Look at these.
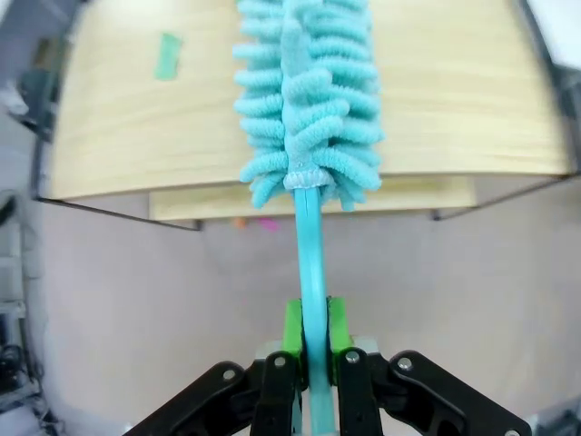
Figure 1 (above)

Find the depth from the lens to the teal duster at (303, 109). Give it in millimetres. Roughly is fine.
approx. 126 mm
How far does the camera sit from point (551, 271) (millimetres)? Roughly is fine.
approx. 484 mm
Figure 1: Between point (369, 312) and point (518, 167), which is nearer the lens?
point (518, 167)
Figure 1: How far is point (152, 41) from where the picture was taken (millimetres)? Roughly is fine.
approx. 213 mm
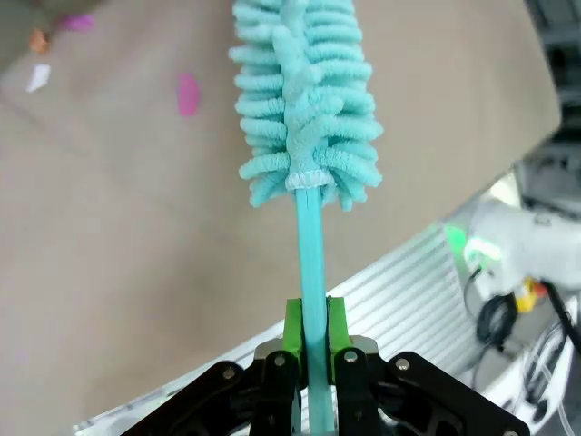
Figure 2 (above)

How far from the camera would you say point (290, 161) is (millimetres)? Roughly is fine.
approx. 125 mm
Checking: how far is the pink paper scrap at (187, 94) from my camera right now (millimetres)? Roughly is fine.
approx. 300 mm
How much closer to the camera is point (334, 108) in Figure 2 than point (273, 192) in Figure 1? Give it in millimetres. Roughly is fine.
28 mm
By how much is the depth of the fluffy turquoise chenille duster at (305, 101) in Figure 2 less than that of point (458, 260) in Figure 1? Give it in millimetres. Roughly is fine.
389 mm
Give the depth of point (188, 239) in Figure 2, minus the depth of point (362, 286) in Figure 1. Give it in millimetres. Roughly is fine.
-191 mm
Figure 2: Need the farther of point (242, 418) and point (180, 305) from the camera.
point (180, 305)
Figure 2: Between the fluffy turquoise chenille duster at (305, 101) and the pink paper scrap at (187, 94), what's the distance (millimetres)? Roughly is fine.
approx. 229 mm
